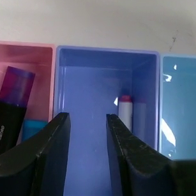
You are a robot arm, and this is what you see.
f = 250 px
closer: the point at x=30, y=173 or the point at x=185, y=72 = the point at x=30, y=173
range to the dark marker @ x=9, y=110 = 219 mm
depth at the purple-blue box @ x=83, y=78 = 241 mm
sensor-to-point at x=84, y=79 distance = 241 mm
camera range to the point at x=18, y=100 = 221 mm
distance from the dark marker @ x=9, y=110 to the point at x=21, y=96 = 16 mm
